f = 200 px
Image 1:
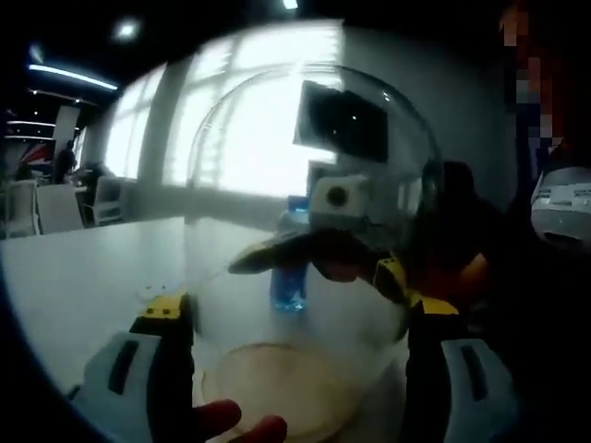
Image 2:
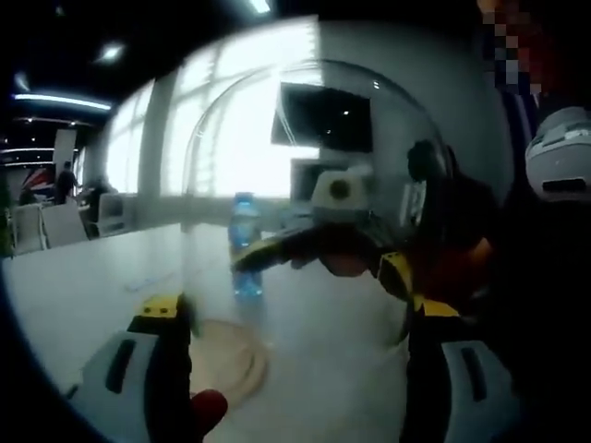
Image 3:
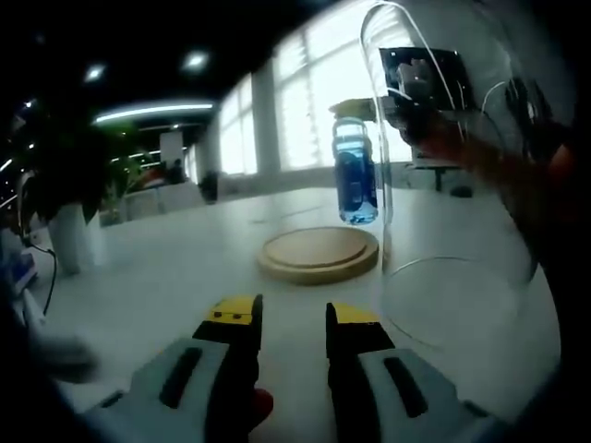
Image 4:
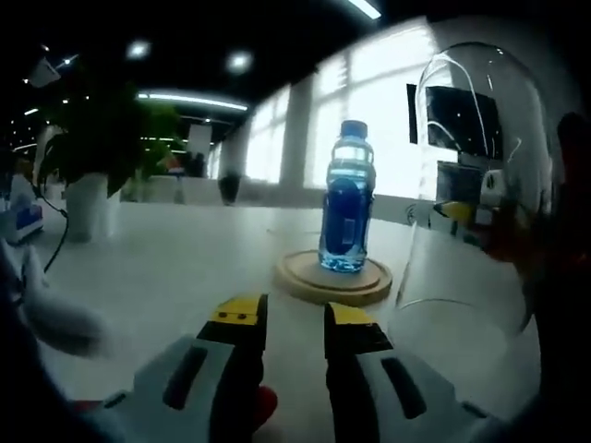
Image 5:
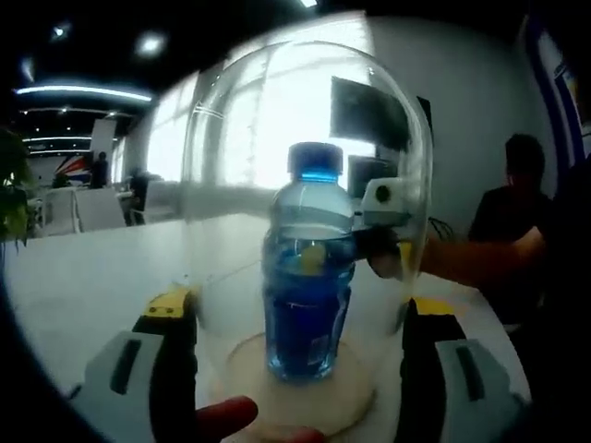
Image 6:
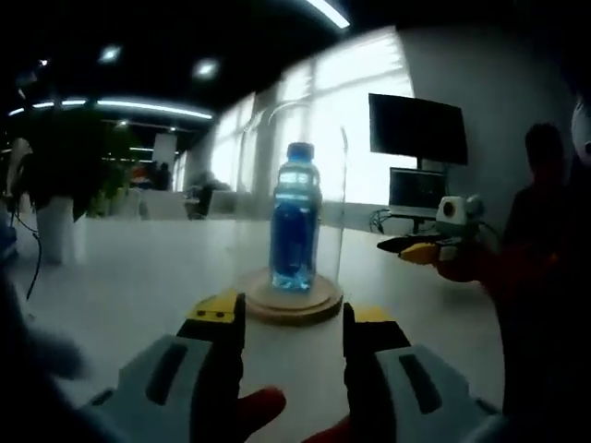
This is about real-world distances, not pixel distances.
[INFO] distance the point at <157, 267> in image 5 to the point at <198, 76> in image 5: 3.066 metres
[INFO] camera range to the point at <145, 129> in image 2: 1.807 metres
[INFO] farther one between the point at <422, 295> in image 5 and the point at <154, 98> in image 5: The point at <154, 98> in image 5
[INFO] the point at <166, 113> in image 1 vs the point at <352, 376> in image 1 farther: The point at <166, 113> in image 1
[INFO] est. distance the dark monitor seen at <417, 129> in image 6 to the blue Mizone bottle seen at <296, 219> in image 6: 1.091 metres
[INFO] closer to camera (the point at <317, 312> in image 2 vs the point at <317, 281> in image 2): The point at <317, 312> in image 2
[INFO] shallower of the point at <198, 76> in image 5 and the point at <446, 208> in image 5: The point at <446, 208> in image 5
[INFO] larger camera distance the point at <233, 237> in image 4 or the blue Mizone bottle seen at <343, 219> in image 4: The point at <233, 237> in image 4
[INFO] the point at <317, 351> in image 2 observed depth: 0.238 metres
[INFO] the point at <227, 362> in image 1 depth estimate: 0.180 metres
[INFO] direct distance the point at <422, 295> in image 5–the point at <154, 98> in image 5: 4.516 metres
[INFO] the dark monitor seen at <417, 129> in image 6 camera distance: 0.923 metres
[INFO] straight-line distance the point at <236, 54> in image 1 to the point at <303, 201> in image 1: 2.121 metres
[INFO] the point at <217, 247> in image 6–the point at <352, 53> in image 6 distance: 2.263 metres
